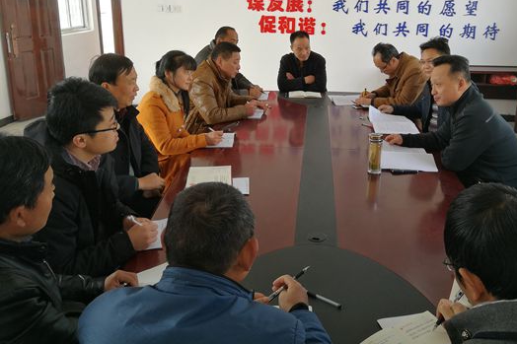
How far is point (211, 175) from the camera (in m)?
2.185
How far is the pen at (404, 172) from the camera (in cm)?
228.9
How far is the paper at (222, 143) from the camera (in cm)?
273.3
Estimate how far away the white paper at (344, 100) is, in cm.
379.5
